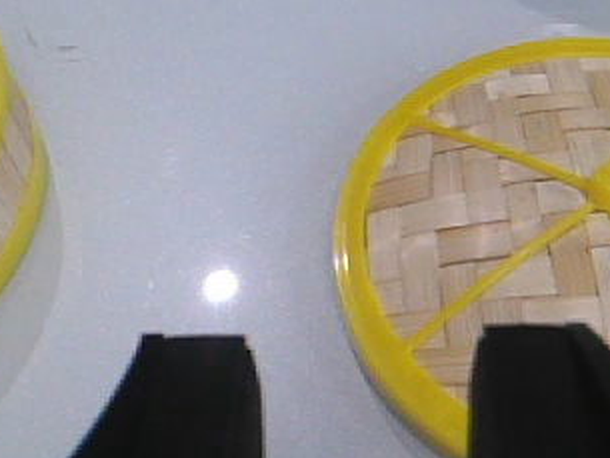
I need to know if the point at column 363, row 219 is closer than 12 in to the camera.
no
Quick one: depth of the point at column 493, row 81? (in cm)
44.7
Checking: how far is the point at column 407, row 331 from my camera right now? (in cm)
38.3
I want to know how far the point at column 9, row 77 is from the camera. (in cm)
44.1
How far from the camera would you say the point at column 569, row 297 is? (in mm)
369
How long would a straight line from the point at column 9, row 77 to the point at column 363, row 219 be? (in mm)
170
